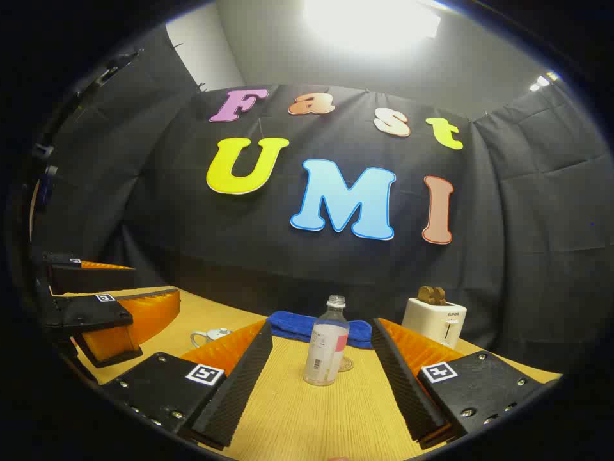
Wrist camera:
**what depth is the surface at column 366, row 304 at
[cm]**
Its depth is about 59.5 cm.

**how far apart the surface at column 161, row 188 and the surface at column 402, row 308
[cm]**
About 112.7 cm apart.

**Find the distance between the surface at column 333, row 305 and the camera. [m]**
Somewhere near 0.282 m.

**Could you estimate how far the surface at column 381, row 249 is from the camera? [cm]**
Approximately 62.9 cm.

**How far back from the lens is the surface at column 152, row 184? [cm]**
The depth is 72.3 cm.

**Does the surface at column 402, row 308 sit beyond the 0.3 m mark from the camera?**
Yes

